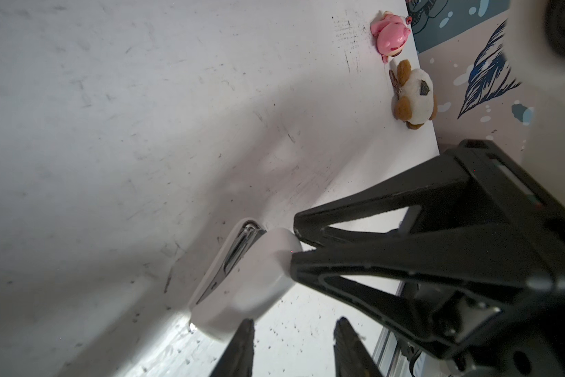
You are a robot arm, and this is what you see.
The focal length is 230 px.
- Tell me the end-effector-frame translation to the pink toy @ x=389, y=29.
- 12.0 centimeters to the right; 13.2 centimeters up; 27.2 centimeters forward
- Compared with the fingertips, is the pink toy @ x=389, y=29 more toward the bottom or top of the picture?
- top
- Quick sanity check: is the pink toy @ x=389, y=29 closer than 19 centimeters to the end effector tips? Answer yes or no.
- no
